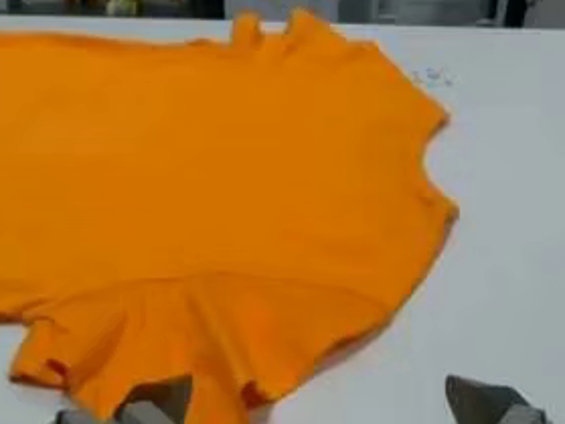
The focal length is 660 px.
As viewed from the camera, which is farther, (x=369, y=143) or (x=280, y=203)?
(x=369, y=143)

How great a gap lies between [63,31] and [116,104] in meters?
0.227

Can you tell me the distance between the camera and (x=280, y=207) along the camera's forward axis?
17.51 inches

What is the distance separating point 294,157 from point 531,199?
172 mm

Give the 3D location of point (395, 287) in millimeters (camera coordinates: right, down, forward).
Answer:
(64, 42, 373)

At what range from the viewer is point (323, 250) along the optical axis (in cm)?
40.4

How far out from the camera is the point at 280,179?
1.563 ft

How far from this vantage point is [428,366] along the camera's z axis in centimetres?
32.6

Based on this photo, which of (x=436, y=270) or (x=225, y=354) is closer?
(x=225, y=354)

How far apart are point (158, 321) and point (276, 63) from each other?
38.2 centimetres

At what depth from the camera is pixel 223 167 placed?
49.2 centimetres

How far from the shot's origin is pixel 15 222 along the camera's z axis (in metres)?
0.432

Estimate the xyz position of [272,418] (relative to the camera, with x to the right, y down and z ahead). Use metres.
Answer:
(-0.005, 0.094, 0.300)

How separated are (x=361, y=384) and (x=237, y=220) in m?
0.155

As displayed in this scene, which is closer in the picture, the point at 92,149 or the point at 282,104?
the point at 92,149

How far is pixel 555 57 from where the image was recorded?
68.5 cm

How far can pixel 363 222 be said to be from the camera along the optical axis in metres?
0.429

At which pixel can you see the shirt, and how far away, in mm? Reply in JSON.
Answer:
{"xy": [100, 161], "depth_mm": 501}
